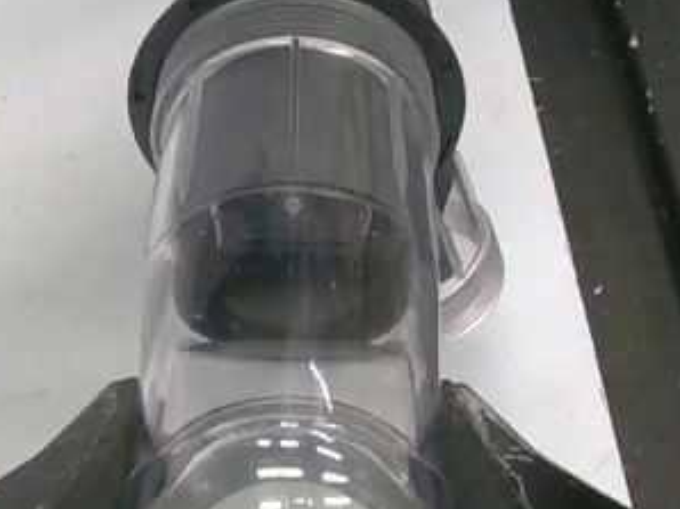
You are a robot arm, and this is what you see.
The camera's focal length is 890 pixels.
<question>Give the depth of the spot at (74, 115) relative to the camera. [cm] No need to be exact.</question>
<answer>42 cm, roughly.</answer>
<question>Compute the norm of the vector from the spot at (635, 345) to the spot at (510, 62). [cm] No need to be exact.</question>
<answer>The distance is about 13 cm.</answer>
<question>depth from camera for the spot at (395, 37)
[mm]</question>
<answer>Roughly 171 mm from the viewpoint.</answer>
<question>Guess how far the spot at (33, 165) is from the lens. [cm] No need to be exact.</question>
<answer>Somewhere near 41 cm.</answer>
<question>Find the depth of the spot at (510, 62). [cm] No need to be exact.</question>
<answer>About 37 cm from the camera.</answer>
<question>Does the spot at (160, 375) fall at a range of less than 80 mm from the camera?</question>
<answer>no</answer>
